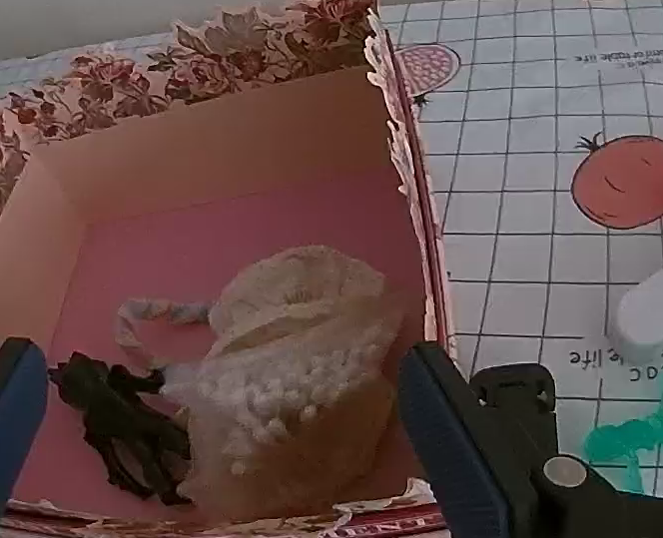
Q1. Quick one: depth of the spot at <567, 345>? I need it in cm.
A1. 24.4 centimeters

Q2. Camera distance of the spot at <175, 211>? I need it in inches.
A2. 13.7 inches

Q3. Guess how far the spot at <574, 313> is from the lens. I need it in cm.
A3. 25.2 centimeters

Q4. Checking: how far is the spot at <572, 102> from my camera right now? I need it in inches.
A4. 12.8 inches

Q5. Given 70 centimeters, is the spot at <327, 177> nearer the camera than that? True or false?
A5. true

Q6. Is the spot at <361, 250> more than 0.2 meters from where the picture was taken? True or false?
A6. true

